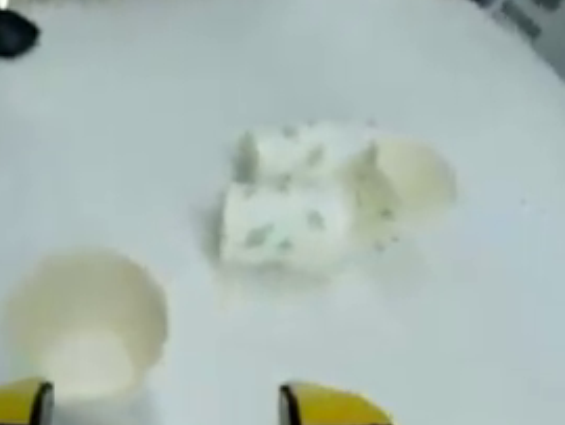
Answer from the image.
Give the depth of the spot at pixel (461, 80) relative to the camera. Measure in cm.
62.9
I'd like to know which is nearer the camera: the spot at pixel (333, 30) or the spot at pixel (453, 145).
spot at pixel (453, 145)
Distance from camera: which is greater, the spot at pixel (333, 72) or the spot at pixel (524, 231)?
spot at pixel (333, 72)
Can you measure the spot at pixel (453, 145) to the spot at pixel (400, 287)? Measure in cm.
23.4
Distance of the spot at pixel (499, 363) from the lens? Measure in cm.
32.8
